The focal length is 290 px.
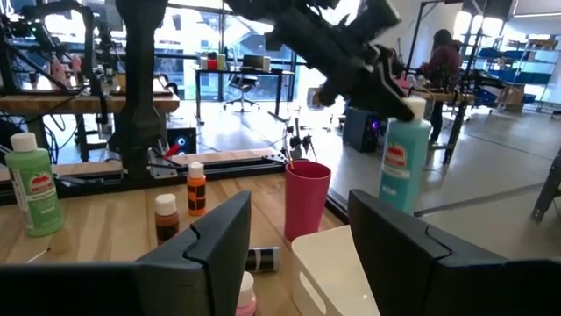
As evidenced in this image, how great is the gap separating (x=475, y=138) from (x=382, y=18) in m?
5.011

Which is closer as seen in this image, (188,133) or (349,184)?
(188,133)

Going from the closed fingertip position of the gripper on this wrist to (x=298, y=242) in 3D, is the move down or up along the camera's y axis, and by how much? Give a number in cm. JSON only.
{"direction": "down", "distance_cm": 9.5}

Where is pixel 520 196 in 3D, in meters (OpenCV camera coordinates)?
(2.303, 0.393, 2.689)

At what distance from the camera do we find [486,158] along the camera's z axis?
3654 millimetres

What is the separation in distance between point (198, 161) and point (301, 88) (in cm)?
449.0

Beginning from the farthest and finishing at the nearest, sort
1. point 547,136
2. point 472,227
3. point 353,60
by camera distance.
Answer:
point 547,136 → point 472,227 → point 353,60

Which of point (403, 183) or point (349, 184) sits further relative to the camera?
point (349, 184)

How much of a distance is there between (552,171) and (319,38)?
2.806 m

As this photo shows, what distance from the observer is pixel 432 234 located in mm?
70

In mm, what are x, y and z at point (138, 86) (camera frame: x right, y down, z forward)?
(-271, -132, 549)

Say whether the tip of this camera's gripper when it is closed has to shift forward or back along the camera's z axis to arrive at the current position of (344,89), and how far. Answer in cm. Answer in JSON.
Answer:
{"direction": "forward", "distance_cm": 19.3}

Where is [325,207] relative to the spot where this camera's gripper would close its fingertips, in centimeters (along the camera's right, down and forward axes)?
(9.0, 9.4, 50.6)

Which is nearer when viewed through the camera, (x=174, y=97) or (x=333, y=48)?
(x=333, y=48)

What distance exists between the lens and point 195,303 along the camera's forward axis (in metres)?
0.052

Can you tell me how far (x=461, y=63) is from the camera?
314.7 centimetres

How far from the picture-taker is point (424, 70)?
3296 millimetres

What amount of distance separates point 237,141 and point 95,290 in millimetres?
3523

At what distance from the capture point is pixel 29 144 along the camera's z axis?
418 millimetres

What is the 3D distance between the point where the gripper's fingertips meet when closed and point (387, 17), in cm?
29.1

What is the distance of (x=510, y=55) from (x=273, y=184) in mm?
6131

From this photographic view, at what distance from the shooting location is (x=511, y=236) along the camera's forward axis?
2.064 metres

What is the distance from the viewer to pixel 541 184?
2.973 m

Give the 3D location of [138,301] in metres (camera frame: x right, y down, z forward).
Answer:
(-0.018, 0.018, 0.035)

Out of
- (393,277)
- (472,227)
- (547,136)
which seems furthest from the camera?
(547,136)

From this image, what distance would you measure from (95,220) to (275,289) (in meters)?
0.346

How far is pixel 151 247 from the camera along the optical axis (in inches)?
17.78
